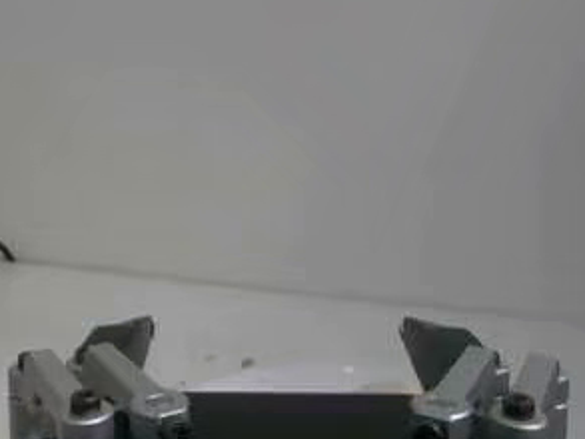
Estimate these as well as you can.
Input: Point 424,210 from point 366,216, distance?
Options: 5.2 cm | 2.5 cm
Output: 5.2 cm
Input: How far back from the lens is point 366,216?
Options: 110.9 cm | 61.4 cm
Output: 61.4 cm
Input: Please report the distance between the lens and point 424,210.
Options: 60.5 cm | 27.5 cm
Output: 60.5 cm
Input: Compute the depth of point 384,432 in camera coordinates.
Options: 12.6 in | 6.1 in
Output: 6.1 in
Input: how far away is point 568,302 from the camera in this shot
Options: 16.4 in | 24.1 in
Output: 24.1 in
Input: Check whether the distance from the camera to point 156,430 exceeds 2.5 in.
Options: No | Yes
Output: Yes
